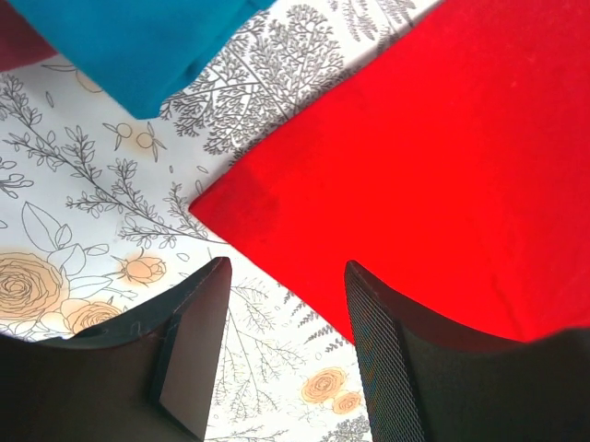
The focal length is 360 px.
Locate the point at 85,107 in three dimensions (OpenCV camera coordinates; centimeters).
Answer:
(-8.1, -4.7, 14.3)

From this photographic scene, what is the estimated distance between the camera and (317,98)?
175 mm

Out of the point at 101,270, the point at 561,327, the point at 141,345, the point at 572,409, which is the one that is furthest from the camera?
the point at 561,327

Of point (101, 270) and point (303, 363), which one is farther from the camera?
point (303, 363)

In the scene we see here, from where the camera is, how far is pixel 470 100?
20.4 cm

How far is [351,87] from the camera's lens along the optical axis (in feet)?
0.58

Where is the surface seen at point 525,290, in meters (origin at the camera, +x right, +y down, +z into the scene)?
(0.209, 0.058, 0.314)

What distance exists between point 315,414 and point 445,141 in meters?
0.23

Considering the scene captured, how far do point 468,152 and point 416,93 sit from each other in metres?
0.06

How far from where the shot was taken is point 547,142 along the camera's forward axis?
0.789 ft

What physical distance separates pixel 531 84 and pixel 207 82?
191 mm

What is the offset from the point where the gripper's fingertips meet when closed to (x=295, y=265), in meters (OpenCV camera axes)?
(0.006, 0.007, 0.066)

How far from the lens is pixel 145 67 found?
8.8cm

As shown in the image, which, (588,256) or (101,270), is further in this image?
(588,256)

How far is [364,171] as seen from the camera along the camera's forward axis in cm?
20.2

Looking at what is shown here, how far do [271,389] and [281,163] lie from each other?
6.72 inches

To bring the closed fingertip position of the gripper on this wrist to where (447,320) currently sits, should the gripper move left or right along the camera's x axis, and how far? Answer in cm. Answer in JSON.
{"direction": "right", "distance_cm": 3.9}

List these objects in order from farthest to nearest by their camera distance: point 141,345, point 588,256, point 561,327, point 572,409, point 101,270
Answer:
1. point 561,327
2. point 588,256
3. point 101,270
4. point 141,345
5. point 572,409

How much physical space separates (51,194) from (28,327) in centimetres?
7.4

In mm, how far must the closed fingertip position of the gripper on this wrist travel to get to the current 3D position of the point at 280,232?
54

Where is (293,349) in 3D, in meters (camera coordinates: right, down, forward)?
(0.004, 0.087, 0.250)

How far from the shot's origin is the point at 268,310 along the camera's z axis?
226 millimetres

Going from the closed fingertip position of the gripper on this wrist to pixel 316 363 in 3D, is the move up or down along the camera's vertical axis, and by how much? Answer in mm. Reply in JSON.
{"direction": "down", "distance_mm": 84}

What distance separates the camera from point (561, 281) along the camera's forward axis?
32.8 cm

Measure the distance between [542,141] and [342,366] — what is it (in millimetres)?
212

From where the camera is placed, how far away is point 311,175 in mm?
191

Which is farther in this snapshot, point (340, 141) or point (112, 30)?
point (340, 141)
